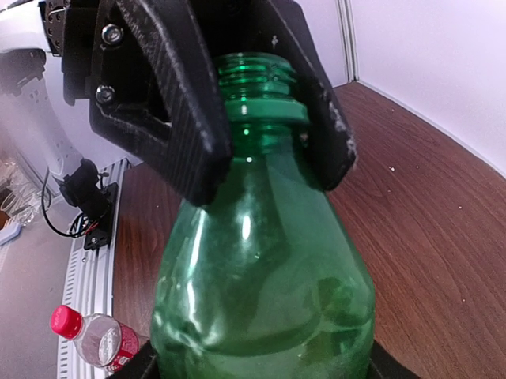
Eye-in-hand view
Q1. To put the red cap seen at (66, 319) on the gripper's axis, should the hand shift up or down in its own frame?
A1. down

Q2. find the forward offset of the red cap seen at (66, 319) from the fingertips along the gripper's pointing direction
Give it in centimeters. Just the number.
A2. 5.4

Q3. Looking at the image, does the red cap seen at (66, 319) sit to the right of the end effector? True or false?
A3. false

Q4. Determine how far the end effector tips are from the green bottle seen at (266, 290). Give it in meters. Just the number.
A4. 0.055

